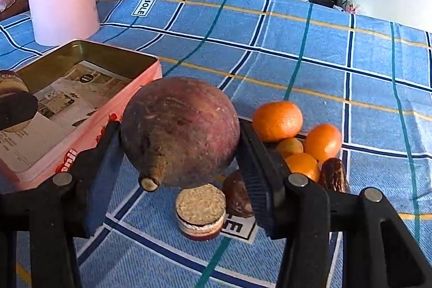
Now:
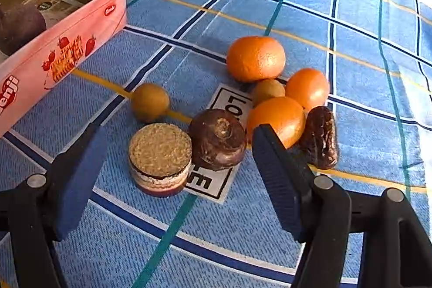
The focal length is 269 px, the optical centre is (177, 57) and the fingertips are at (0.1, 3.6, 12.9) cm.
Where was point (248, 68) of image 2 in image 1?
[270, 131]
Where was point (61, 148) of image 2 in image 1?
[116, 205]
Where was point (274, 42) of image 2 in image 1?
[292, 105]
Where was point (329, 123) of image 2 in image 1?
[339, 171]
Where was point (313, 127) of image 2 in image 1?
[325, 176]
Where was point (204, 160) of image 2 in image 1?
[236, 210]
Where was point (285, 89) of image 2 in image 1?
[303, 146]
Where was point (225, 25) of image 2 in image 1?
[250, 88]
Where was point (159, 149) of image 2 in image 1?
[199, 204]
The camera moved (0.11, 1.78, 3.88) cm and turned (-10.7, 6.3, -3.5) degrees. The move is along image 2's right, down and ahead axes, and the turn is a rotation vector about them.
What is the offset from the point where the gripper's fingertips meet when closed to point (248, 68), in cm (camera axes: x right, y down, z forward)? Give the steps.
In image 1: (270, 131)
Lens distortion: too large to triangulate
Estimated depth ≈ 19.5 cm
Right of the camera = (x - centre x) · depth / focal length = (248 - 177) · 19.5 / 269 = 5.1 cm
Down from the camera = (y - centre y) · depth / focal length = (68 - 57) · 19.5 / 269 = 0.8 cm
From the fingertips = (right, down, depth) - fingertips = (5.1, 0.8, 19.5) - (0.1, 3.6, 12.9) = (5.0, -2.8, 6.6) cm
Would closing now pinch that exact spot? no
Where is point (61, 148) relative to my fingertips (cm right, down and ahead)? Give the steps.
In image 1: (116, 205)
Lens distortion: too large to triangulate
Estimated depth ≈ 15.3 cm
Right of the camera ≈ -7.5 cm
Down from the camera ≈ 5.8 cm
From the fingertips = (right, down, depth) - fingertips = (-7.5, 5.8, 15.3) - (0.1, 3.6, 12.9) = (-7.6, 2.2, 2.4) cm
Would closing now pinch that exact spot? no
